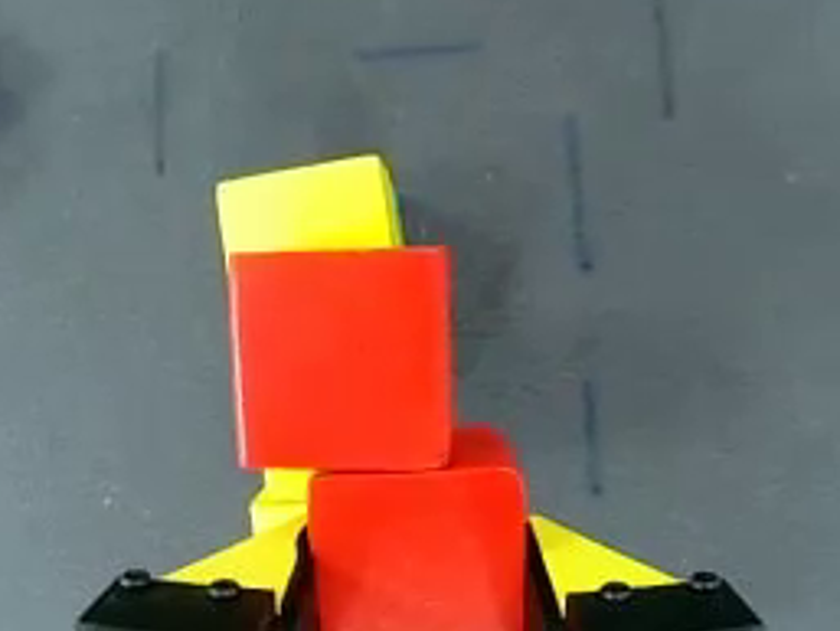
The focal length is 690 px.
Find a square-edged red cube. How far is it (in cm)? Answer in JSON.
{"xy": [341, 338], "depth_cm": 9.0}
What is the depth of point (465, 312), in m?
0.21
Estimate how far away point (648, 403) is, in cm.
20.4
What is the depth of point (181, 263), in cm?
20.9
